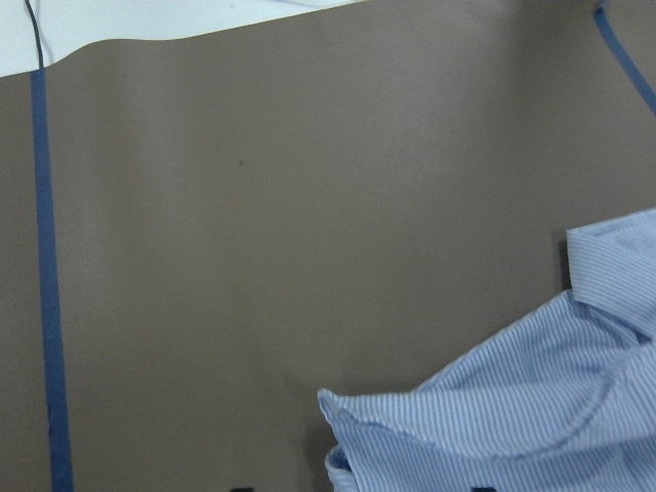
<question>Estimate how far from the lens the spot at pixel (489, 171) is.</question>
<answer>299 mm</answer>
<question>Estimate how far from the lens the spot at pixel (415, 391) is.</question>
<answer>244 mm</answer>
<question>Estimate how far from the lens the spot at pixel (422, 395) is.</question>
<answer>240 mm</answer>
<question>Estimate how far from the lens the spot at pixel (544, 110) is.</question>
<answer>319 mm</answer>
